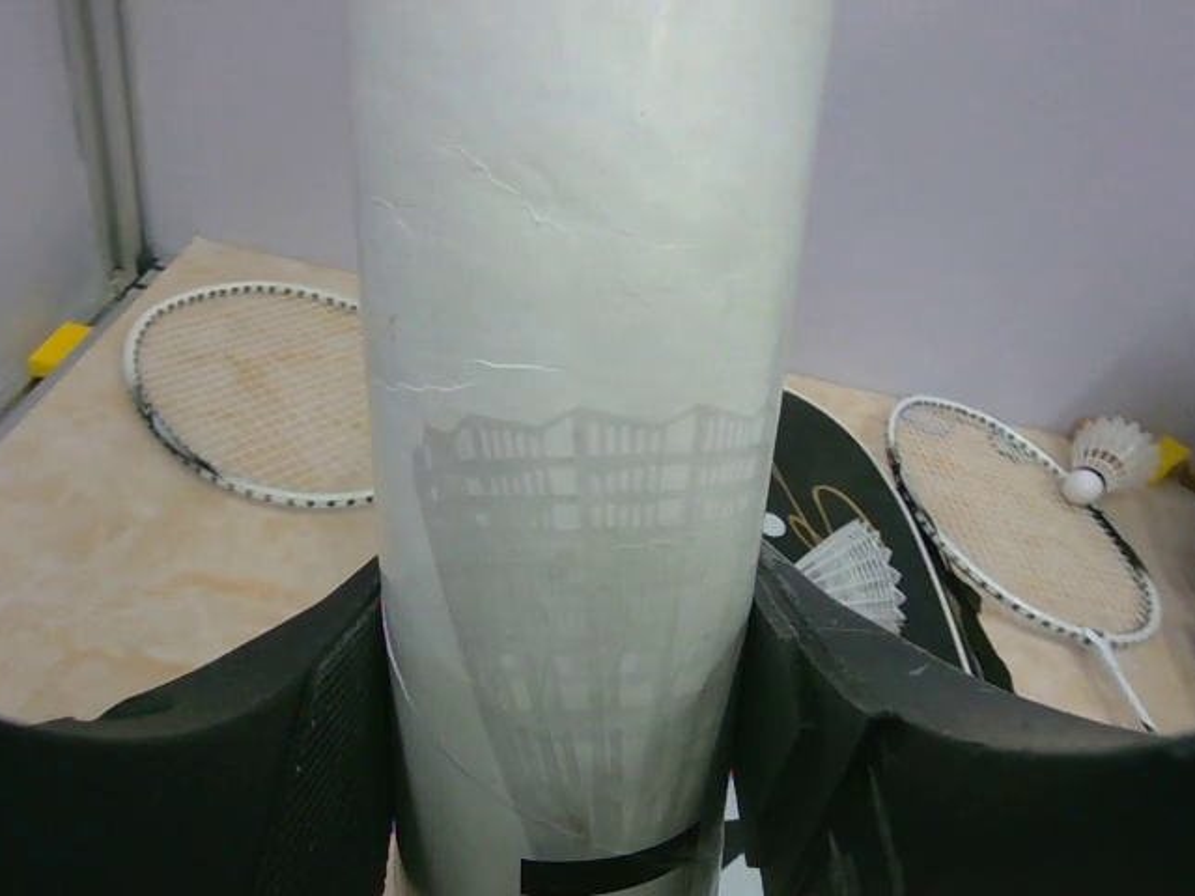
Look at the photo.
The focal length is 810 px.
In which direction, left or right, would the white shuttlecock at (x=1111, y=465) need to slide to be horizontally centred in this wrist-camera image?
Left
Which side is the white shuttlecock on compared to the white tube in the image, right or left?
Right
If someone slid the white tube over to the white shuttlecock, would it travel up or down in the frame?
Down
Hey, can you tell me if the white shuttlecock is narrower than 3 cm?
No
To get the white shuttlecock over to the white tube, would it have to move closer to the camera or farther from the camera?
Closer
